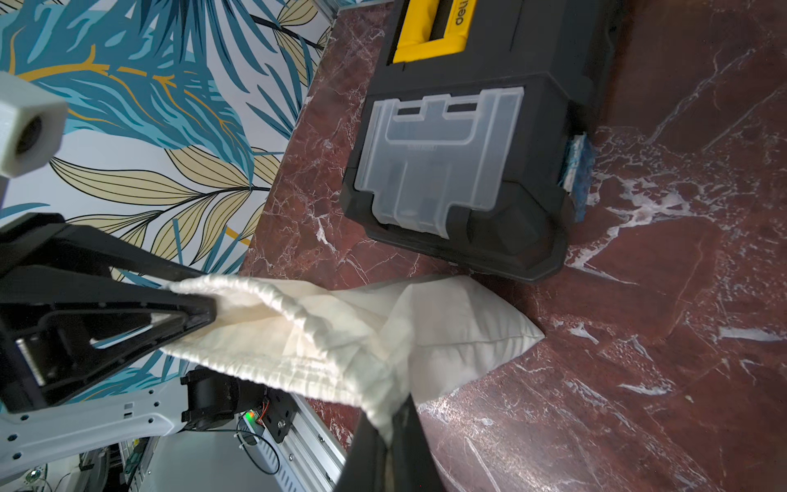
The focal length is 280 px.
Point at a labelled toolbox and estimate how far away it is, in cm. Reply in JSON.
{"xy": [485, 94], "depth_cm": 19.9}
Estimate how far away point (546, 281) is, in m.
0.316
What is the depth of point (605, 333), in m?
0.280
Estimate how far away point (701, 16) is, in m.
0.284
